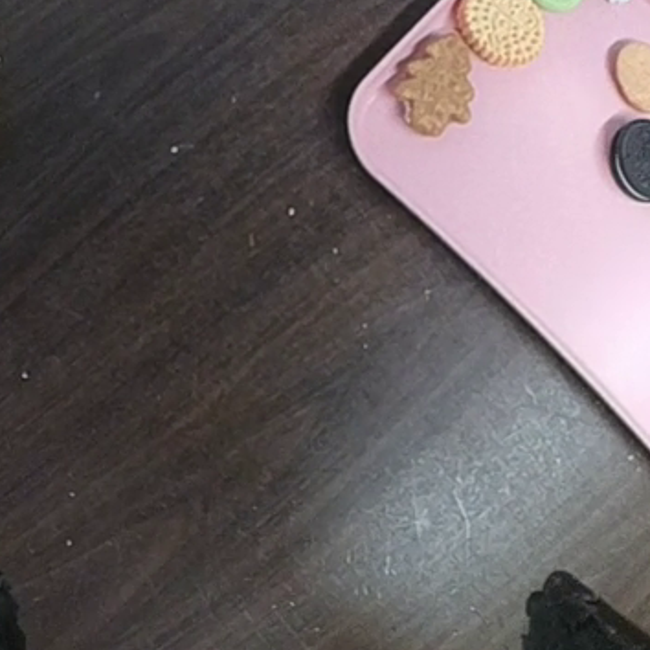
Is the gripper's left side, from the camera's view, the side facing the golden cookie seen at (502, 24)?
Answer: No.
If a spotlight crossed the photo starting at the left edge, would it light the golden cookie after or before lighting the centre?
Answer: After.
